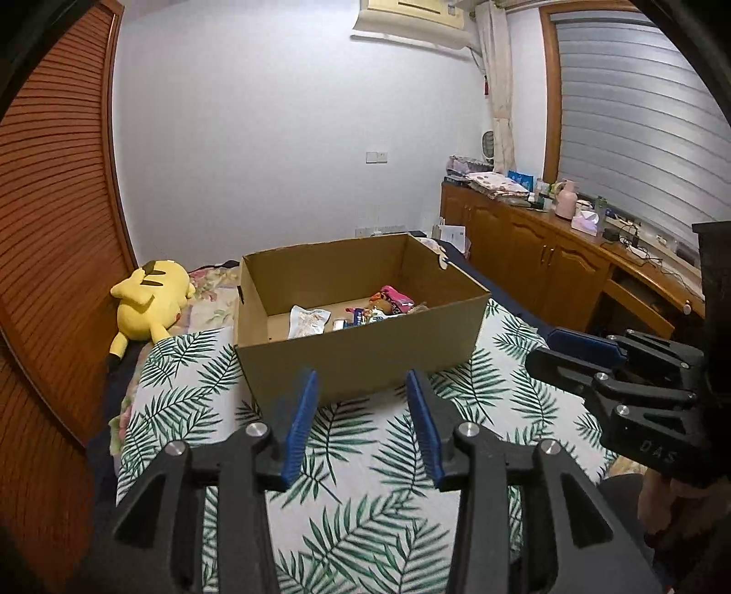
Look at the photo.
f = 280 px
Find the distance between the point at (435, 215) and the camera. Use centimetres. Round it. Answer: Approx. 235 cm.
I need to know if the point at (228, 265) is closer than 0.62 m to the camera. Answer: No.
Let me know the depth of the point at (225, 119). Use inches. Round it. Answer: Approx. 56 in.
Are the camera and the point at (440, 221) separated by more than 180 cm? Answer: Yes.
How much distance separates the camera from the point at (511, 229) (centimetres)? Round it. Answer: Approx. 156 cm.
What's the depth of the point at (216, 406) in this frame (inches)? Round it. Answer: Approx. 13 in.
